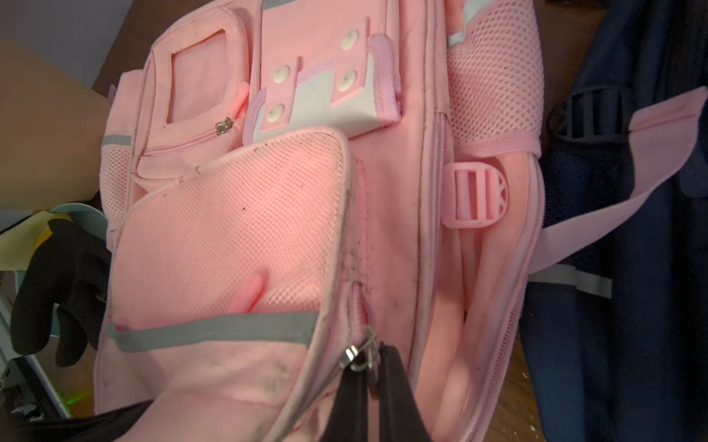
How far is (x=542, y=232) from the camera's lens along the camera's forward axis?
0.481ft

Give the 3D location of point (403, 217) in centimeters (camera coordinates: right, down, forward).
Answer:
(2.5, -0.1, 12.1)

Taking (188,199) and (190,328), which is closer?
(190,328)

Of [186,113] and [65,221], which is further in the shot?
[65,221]

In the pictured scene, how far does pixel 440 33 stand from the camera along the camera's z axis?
138 mm

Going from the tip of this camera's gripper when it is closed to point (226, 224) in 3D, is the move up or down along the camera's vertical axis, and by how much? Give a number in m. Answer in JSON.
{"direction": "up", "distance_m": 0.049}

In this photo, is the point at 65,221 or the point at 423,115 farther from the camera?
the point at 65,221

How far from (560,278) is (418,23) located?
0.549 ft

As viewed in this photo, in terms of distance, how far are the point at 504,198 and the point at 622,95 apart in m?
0.11

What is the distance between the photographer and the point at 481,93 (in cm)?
14.1

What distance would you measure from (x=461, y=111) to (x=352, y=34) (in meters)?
0.08

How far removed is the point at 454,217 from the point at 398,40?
0.315 ft

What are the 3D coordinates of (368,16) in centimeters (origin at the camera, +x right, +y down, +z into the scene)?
(1.0, -11.2, 14.5)

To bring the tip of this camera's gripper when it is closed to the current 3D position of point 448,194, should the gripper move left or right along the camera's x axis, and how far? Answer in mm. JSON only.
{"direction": "right", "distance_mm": 51}

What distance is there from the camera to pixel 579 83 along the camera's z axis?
0.559 ft

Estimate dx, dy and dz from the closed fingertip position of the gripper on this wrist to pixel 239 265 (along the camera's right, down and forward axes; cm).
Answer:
(-5.1, -3.2, 1.6)

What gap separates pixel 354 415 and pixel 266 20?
23.3cm

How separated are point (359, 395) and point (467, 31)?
0.580 ft

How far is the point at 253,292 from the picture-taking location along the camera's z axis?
10.1 centimetres

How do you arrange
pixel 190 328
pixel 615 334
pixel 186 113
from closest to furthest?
pixel 190 328 < pixel 615 334 < pixel 186 113

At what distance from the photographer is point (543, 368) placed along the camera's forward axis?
153 mm

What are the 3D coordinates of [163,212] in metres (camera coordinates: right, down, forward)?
(-0.125, -0.005, 0.165)

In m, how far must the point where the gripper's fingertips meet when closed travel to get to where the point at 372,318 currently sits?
0.02

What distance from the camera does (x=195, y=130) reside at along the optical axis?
20.0 cm

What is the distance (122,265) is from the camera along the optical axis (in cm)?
17.6

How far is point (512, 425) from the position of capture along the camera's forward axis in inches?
6.73

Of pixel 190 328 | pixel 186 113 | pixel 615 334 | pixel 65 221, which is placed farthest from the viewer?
pixel 65 221
